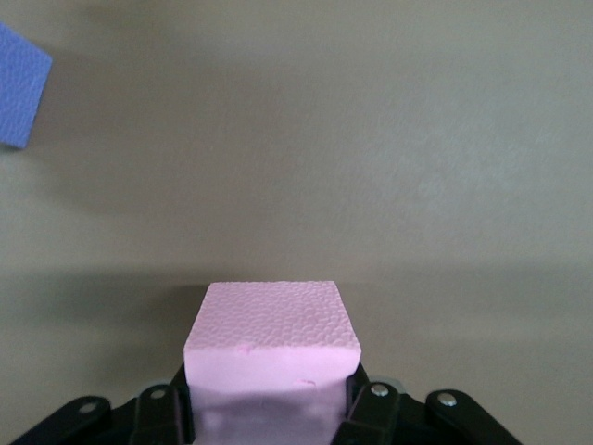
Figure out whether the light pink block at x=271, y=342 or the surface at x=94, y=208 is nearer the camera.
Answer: The light pink block at x=271, y=342
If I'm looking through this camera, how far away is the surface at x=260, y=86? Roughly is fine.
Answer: About 9 inches
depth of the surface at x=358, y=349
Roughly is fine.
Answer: About 5 inches
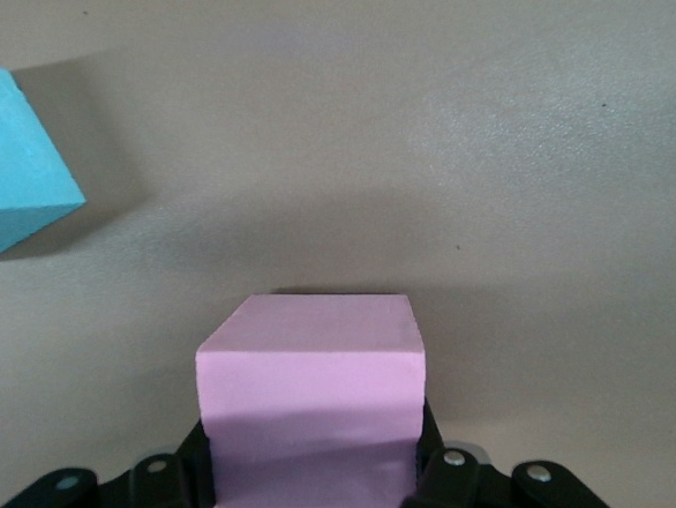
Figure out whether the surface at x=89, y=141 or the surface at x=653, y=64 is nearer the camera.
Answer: The surface at x=653, y=64
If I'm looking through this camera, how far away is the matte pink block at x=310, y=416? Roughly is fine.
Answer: About 5 inches
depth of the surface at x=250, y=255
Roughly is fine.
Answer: About 7 inches
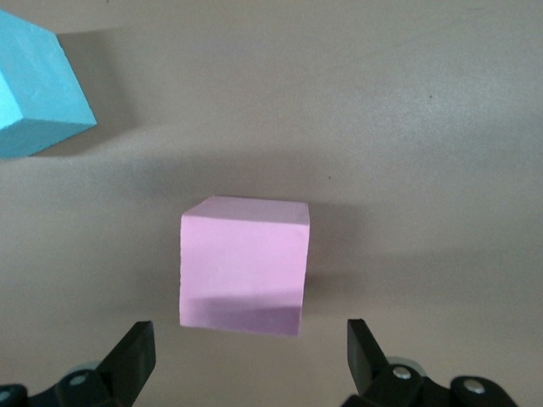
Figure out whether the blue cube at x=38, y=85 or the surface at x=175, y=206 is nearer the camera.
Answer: The blue cube at x=38, y=85
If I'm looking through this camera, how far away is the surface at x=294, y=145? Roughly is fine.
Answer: About 8 inches
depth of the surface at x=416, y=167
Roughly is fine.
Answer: About 8 inches
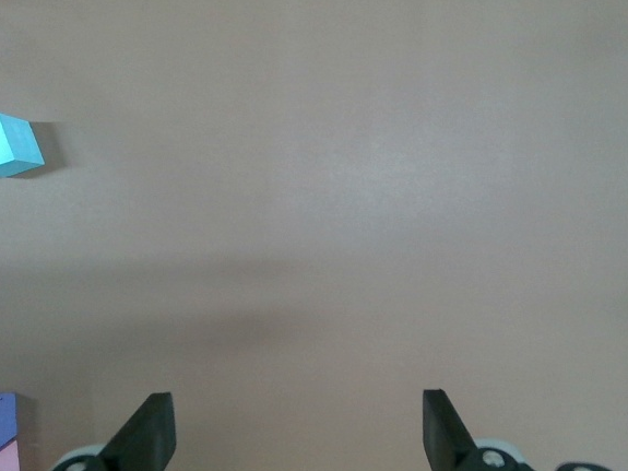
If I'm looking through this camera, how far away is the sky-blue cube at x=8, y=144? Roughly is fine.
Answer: About 21 inches
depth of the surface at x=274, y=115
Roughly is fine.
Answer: About 23 inches
